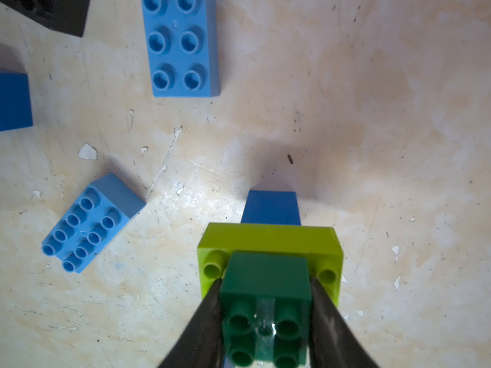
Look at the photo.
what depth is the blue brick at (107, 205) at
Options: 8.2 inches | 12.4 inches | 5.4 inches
5.4 inches
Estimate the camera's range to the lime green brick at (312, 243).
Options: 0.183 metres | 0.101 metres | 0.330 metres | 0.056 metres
0.101 metres
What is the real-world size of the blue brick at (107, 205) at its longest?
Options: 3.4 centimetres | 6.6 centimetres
6.6 centimetres
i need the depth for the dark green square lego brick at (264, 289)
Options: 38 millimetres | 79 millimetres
79 millimetres
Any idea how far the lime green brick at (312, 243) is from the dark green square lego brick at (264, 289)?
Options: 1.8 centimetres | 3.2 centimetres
3.2 centimetres
